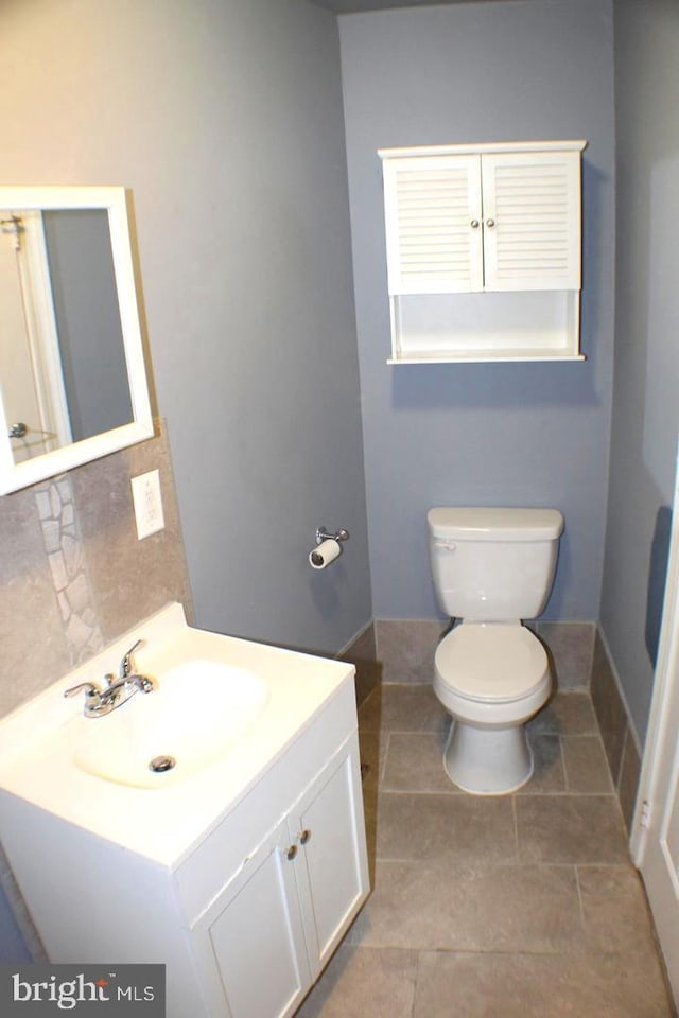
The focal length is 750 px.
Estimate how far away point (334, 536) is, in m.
2.496
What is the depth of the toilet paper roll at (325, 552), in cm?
238.7
